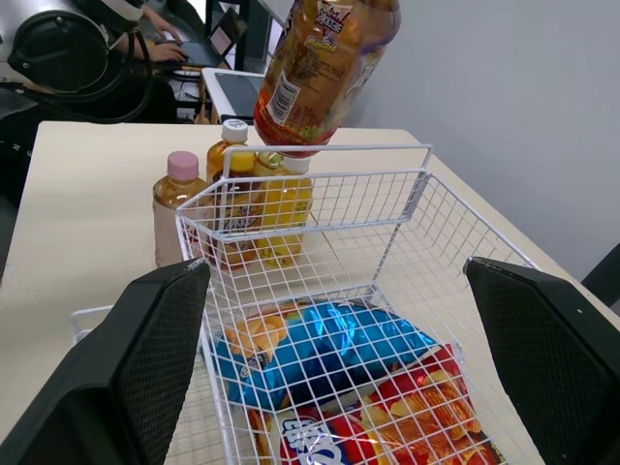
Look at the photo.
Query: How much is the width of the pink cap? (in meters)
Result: 0.029 m
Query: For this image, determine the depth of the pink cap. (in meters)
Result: 0.371 m
